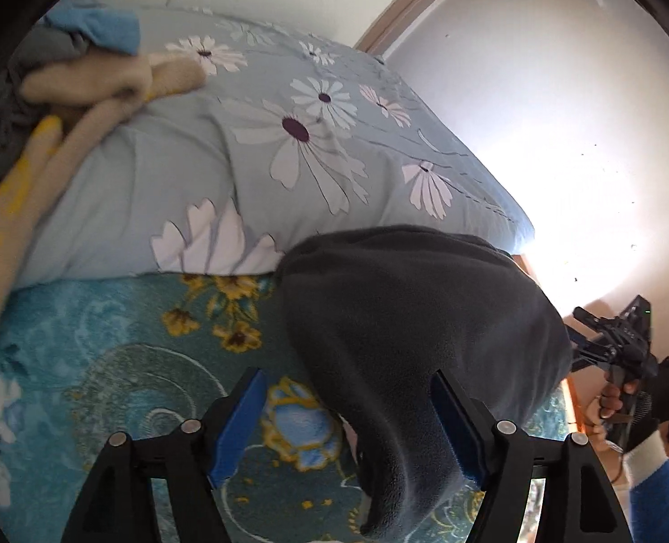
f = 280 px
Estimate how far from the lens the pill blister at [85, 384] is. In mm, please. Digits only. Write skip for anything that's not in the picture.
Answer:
skip
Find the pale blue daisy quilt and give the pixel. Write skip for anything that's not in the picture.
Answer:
[215, 160]
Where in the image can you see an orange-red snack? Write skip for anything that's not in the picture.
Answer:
skip
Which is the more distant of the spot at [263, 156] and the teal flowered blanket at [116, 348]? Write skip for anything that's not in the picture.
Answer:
spot at [263, 156]
